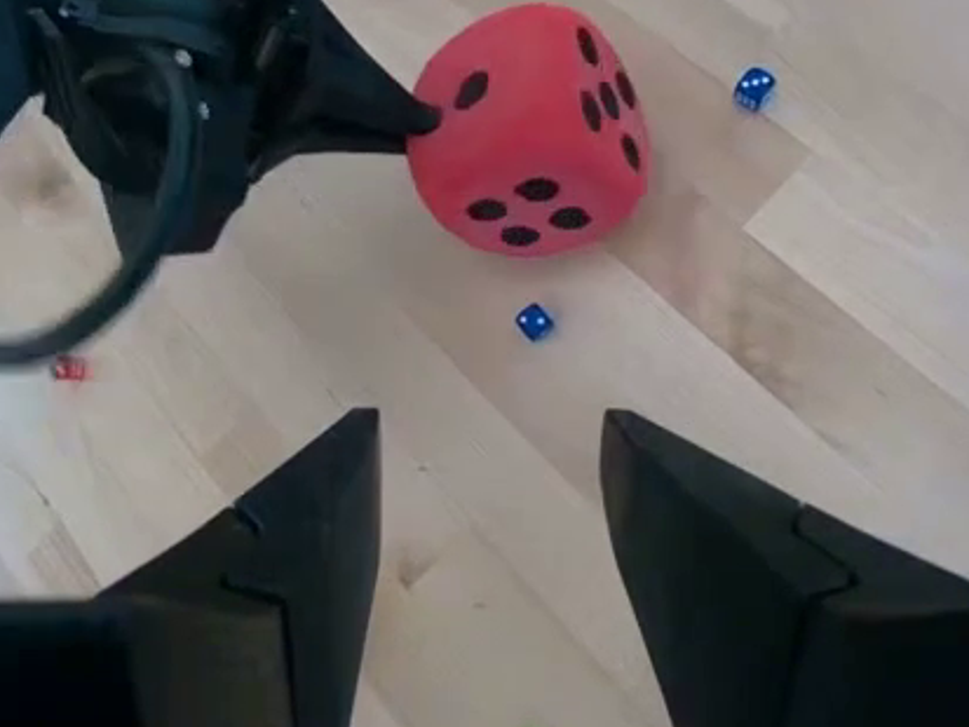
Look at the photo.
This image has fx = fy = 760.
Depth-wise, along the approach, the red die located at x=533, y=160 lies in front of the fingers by 20.3 centimeters.
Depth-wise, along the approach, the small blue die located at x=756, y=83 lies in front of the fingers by 26.7 centimeters.
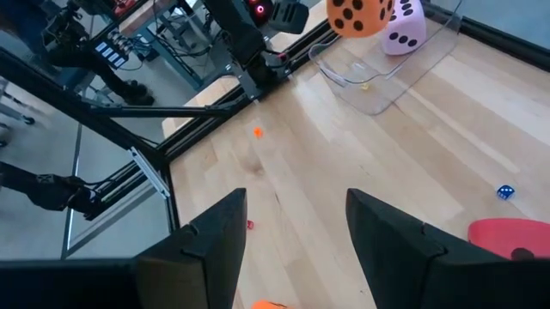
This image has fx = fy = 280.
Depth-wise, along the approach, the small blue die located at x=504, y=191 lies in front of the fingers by 23.6 centimeters.
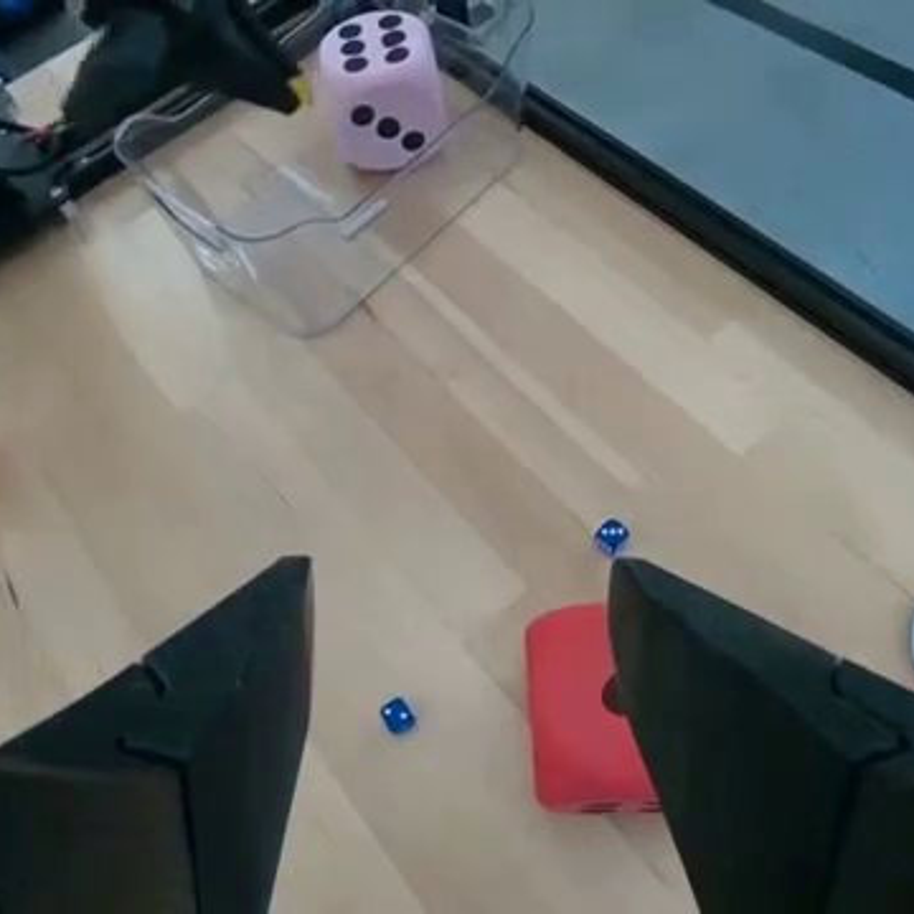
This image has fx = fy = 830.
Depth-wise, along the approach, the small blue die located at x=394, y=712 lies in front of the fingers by 24.9 centimeters.
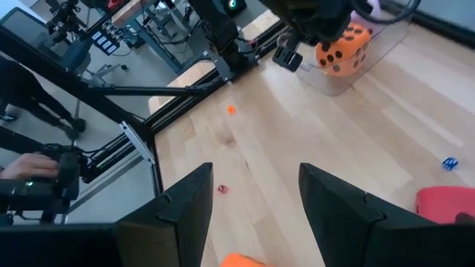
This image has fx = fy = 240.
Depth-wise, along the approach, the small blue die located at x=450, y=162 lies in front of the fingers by 23.1 centimeters.
